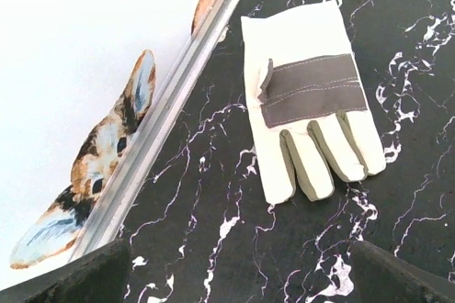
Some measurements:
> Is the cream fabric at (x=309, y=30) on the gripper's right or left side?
right
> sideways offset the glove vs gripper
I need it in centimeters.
right by 7.5 centimeters
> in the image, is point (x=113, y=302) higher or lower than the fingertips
lower
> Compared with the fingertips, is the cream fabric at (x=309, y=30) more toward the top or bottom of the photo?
top
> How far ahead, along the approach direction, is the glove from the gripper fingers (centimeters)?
approximately 24.7 centimeters
